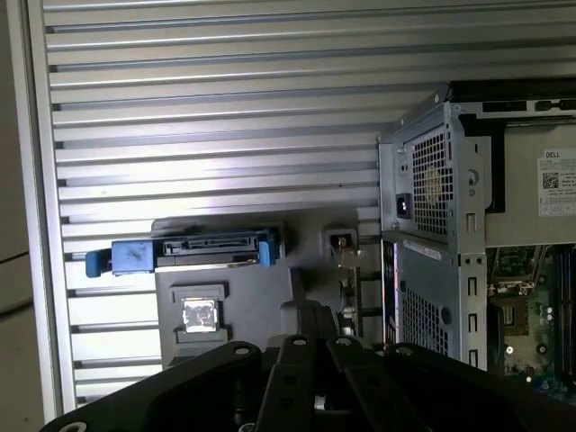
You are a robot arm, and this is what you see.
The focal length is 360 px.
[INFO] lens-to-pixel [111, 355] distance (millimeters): 385
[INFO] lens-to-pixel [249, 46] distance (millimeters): 371
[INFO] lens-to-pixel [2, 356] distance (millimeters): 1156
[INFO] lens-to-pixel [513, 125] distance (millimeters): 220
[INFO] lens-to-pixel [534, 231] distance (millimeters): 225
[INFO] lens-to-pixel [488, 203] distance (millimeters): 211
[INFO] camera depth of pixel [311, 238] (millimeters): 375
